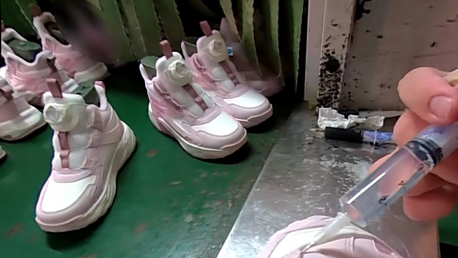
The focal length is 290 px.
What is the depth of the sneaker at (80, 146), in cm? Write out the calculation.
Opposite edges: (95, 81), (84, 227)
Physical size across the view: about 21.2 cm
Size in pixels = sqrt((95 - 84)^2 + (227 - 81)^2) = 146 px
Depth = focal length * physical size / size in pixels = 290 * 21.2 / 146 = 42.1 cm
